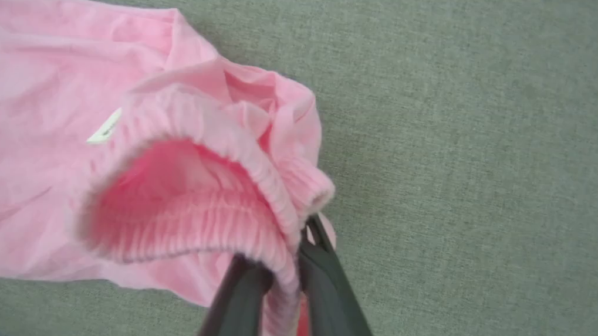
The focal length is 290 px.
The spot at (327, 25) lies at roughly 0.186 meters from the camera.
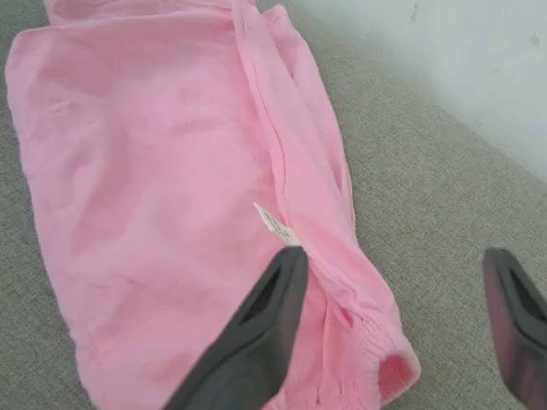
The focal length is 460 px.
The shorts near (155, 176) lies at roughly 0.250 meters from the camera.
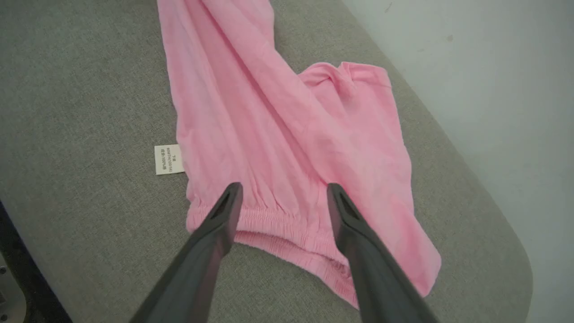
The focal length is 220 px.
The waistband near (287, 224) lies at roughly 0.194 meters from the camera.
